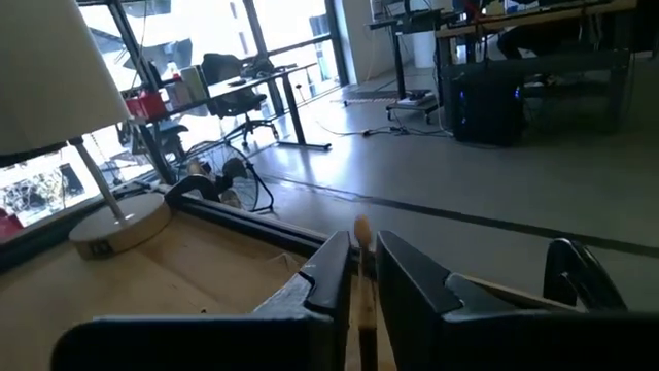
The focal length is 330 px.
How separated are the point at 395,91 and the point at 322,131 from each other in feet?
4.422

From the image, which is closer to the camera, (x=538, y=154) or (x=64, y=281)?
(x=64, y=281)

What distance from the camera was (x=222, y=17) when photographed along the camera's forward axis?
390.0 centimetres

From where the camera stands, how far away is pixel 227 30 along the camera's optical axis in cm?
396.5

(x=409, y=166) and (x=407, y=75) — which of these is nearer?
(x=409, y=166)

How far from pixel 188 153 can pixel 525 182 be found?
8.914 feet

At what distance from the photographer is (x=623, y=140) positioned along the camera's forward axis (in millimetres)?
2303

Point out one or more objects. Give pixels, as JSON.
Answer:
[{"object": "thin brush", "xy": [362, 257]}]

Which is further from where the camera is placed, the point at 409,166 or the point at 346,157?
the point at 346,157

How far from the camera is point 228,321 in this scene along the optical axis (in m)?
0.035

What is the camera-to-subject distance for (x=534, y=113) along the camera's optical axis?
3.079 metres

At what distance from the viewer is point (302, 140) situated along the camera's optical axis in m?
3.580

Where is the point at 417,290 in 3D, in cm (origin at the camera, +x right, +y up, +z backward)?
(1.7, -2.1, -6.9)

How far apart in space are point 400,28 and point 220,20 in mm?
2108

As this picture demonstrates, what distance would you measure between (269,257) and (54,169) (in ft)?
11.186

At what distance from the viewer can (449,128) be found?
304.1 cm

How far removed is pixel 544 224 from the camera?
1687mm

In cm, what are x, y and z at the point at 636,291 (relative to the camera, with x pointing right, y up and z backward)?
(111.2, -38.4, -122.6)
